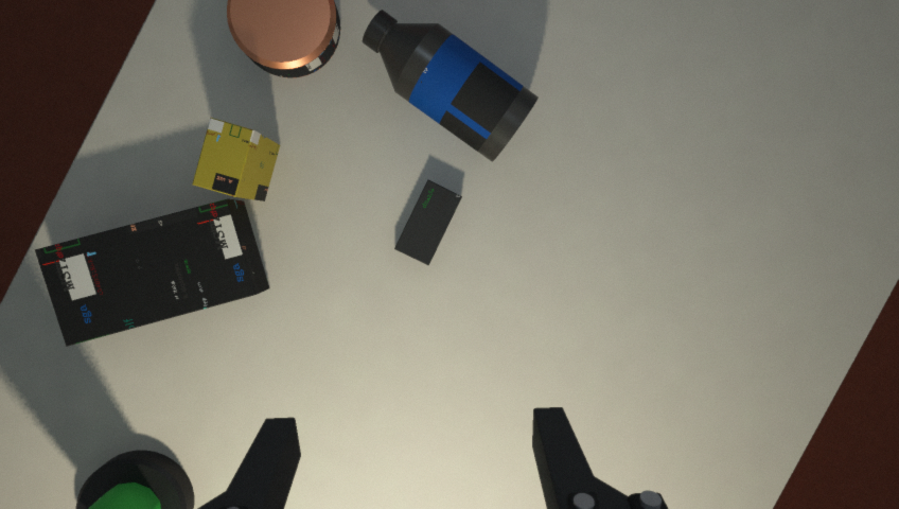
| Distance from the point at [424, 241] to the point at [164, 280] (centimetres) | 20.7 centimeters |
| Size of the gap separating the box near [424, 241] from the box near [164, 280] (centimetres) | 11.3 centimeters |
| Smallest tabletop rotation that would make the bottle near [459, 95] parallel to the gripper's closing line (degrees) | 37° |
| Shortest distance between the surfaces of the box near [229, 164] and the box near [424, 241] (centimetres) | 11.8 centimeters |
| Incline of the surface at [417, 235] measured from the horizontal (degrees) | 0° |
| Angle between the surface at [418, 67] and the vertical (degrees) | 68° |
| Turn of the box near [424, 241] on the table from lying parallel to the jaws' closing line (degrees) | 62° |
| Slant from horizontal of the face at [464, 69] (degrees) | 14° |
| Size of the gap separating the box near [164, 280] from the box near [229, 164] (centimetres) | 0.5 centimeters |
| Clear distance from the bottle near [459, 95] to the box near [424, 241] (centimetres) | 3.8 centimeters |
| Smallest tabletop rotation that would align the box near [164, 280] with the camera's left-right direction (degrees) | 15° |
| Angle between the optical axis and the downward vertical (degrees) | 5° |
